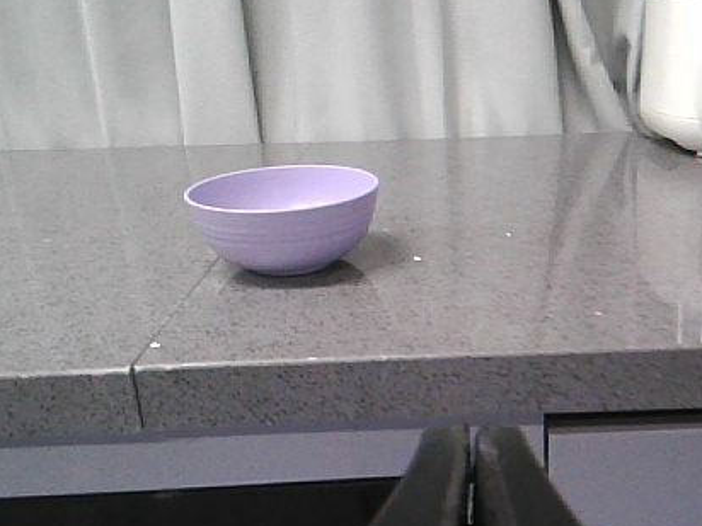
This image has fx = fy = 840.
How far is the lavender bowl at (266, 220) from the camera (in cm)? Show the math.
Real span ≈ 11.6 cm
Edges: (195, 220), (370, 220)
Apparent span = 370 - 195 = 175 px
Distance = focal length · real span / apparent span = 840 · 11.6 / 175 = 55.7 cm
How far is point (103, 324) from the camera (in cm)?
53.3
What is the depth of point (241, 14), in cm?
101.0
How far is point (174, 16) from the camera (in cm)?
99.9
